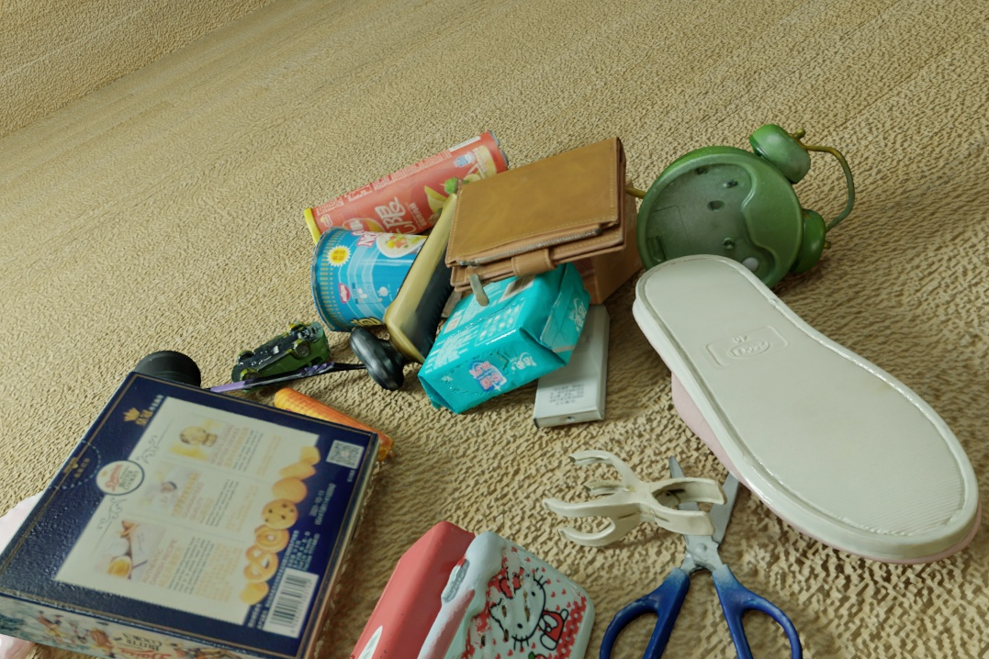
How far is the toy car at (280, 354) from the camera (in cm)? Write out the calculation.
Edges: (232, 367), (327, 339)
Real span parallel to the image plane ≈ 8.9 cm
Span in pixels = √((327 - 232)² + (367 - 339)²) = 99 px
Focal length ≈ 840 px
Depth = focal length × real span / span in pixels = 840 × 8.9 / 99 = 75.5 cm
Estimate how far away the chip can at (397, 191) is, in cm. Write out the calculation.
Edges: (315, 241), (505, 158)
Real span parallel to the image plane ≈ 21.8 cm
Span in pixels = √((505 - 315)² + (241 - 158)²) = 207 px
Depth = focal length × real span / span in pixels = 840 × 21.8 / 207 = 88.5 cm
